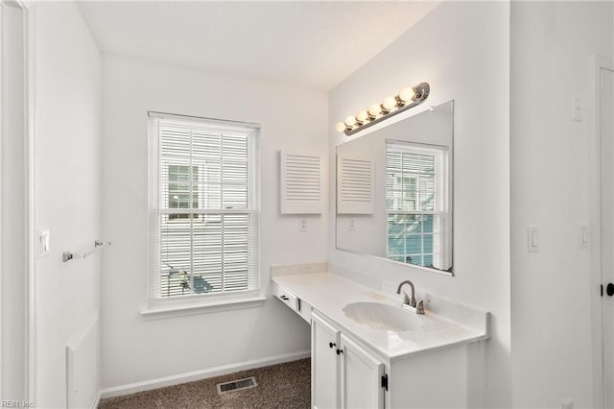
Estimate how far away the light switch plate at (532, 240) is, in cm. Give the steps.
Endpoints: (532, 226), (533, 252)
Actual span ≈ 11.5 cm
Span in pixels = sqrt((533 - 532)^2 + (252 - 226)^2) = 26 px
Focal length ≈ 320 px
Distance from the camera = focal length * actual span / span in pixels = 320 * 11.5 / 26 = 141.5 cm
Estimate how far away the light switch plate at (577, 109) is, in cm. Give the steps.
Endpoints: (577, 96), (577, 121)
Actual span ≈ 12.0 cm
Span in pixels = 121 - 96 = 25 px
Distance from the camera = focal length * actual span / span in pixels = 320 * 12.0 / 25 = 153.6 cm
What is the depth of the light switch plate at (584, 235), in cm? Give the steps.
Endpoints: (583, 224), (583, 247)
Actual span ≈ 11.2 cm
Span in pixels = 247 - 224 = 23 px
Distance from the camera = focal length * actual span / span in pixels = 320 * 11.2 / 23 = 155.8 cm
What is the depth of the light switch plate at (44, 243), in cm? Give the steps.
Endpoints: (43, 229), (43, 256)
Actual span ≈ 11.3 cm
Span in pixels = 256 - 229 = 27 px
Distance from the camera = focal length * actual span / span in pixels = 320 * 11.3 / 27 = 133.9 cm
